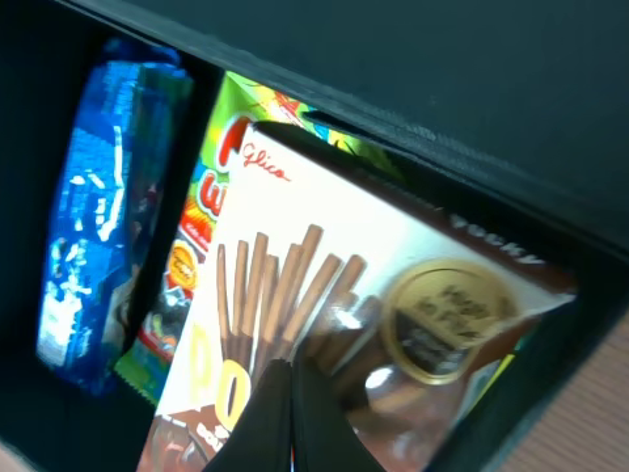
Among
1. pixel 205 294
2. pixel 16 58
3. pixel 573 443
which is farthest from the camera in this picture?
pixel 573 443

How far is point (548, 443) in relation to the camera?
0.594ft

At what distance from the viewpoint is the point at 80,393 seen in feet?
0.692

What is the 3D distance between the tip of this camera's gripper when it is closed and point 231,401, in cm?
2.7

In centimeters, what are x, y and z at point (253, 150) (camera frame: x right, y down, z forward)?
(-1.4, -2.0, 9.7)

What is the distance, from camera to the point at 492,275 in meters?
0.085

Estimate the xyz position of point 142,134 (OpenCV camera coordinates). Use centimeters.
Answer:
(-6.7, -4.0, 16.2)

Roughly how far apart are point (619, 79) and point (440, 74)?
3.3 centimetres

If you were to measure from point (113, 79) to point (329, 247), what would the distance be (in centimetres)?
11.7

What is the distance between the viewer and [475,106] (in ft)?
0.290

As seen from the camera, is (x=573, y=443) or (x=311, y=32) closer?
(x=311, y=32)

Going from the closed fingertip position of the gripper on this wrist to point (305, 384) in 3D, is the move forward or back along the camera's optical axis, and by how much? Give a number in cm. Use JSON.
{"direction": "back", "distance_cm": 1.8}

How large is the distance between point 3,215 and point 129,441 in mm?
119

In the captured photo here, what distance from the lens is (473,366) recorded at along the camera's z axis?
0.294 feet

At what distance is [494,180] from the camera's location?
8.6 centimetres

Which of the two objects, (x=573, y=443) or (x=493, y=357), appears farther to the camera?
(x=573, y=443)

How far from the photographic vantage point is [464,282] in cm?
8.7

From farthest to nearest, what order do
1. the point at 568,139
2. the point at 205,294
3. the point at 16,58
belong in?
1. the point at 16,58
2. the point at 205,294
3. the point at 568,139

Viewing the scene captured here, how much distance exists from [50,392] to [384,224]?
20.3 centimetres

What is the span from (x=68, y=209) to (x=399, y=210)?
150 mm

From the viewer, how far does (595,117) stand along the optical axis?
0.085 meters

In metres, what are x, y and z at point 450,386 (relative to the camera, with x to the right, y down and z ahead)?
(0.028, 0.032, 0.091)

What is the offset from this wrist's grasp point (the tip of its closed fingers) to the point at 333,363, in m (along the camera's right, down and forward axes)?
(0.011, -0.005, 0.003)

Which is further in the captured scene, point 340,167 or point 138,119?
point 138,119

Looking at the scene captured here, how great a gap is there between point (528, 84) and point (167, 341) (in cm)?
19.2

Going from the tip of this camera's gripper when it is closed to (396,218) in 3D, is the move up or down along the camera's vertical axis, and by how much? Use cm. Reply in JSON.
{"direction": "up", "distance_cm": 3.8}

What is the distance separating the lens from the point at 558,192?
8.4cm
